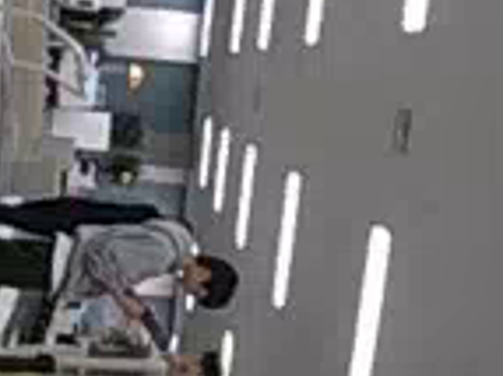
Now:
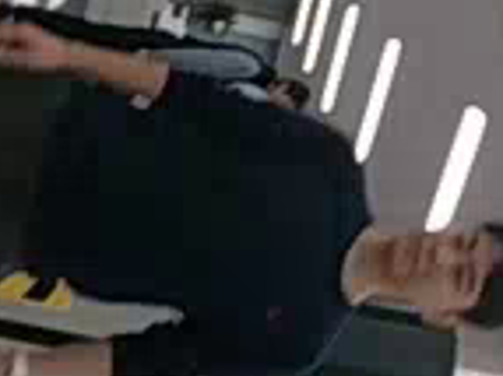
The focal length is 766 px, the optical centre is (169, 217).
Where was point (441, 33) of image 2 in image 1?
[336, 159]
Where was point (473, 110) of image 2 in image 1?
[378, 229]
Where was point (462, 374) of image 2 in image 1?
out of view
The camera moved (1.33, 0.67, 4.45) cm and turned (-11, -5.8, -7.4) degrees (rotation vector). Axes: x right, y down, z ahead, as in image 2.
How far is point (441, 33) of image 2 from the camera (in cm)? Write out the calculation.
Same point in image 1: (336, 159)
Lens distortion: small
With the camera's turn undone = (336, 159) rotated by (11, 5.8, 7.4) degrees = (442, 32)
Disparity in x = 442 − 441 = 1 px, too small to triangulate
Depth by eye ≈ 540.1 cm
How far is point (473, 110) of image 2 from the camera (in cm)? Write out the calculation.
Same point in image 1: (378, 229)
Lens distortion: small
With the camera's turn undone = (378, 229) rotated by (11, 5.8, 7.4) degrees = (473, 112)
Disparity in y = 112 − 110 = 2 px, too small to triangulate
Depth by eye ≈ 440.7 cm
